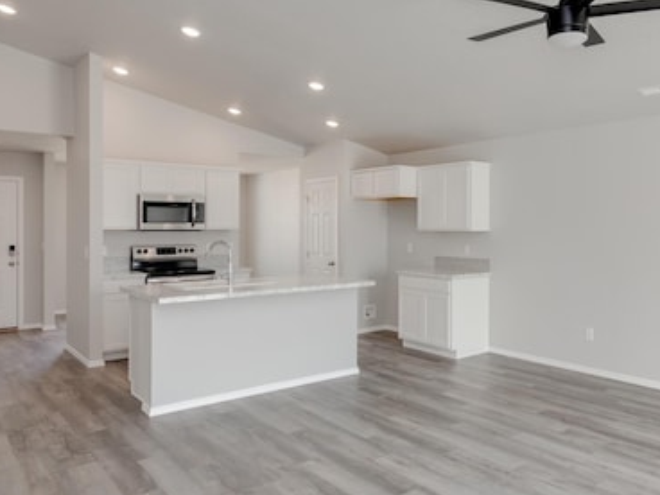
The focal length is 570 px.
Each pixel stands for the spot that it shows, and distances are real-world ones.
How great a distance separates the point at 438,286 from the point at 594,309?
1.65m

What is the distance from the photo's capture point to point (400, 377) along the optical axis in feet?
17.7

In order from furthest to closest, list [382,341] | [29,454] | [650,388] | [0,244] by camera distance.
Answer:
[0,244]
[382,341]
[650,388]
[29,454]

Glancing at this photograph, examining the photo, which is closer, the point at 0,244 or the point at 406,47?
the point at 406,47

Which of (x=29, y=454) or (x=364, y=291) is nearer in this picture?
(x=29, y=454)

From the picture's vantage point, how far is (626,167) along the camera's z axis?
16.1 feet

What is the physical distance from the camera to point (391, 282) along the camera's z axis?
7683 mm

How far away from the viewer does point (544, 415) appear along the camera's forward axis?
4177 millimetres

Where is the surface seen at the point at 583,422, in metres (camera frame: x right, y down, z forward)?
(1.86, 1.29, 3.99)

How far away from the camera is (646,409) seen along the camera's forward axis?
420cm

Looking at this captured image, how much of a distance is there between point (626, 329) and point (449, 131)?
2802 mm

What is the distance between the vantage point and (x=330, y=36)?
14.7 ft

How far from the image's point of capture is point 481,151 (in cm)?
636

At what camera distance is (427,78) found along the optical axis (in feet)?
16.1

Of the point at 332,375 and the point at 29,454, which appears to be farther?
the point at 332,375

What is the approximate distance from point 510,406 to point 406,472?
1466 millimetres

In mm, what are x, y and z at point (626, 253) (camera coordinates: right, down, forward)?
(2728, 59, 4917)

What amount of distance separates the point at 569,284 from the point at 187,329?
354cm

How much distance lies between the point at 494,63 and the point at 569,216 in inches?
74.6

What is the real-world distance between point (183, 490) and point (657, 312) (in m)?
3.97

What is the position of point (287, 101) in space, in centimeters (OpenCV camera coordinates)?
(-42, -158, 630)

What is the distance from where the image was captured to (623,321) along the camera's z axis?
16.3 ft

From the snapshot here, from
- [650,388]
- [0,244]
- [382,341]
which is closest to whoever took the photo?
[650,388]
